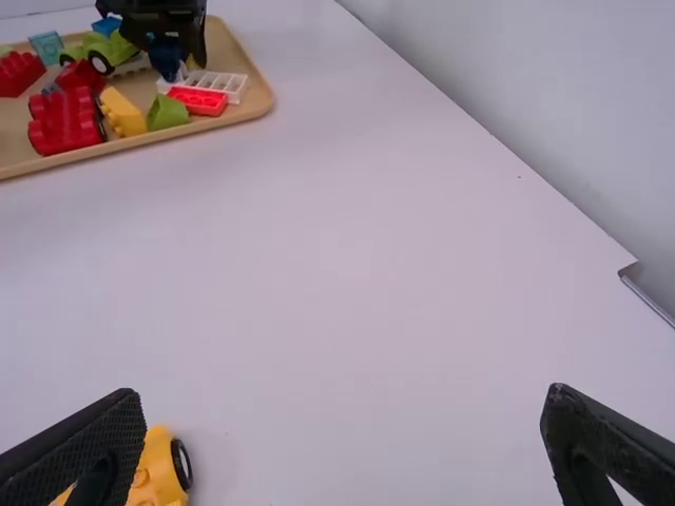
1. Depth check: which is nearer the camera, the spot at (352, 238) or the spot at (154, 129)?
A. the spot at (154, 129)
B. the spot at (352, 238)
B
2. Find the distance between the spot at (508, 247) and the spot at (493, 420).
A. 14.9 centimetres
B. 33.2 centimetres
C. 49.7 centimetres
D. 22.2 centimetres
A
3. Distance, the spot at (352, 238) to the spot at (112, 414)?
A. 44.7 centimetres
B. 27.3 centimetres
B
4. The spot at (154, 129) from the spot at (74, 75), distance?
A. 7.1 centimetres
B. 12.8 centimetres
B
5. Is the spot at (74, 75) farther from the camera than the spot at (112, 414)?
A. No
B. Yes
B
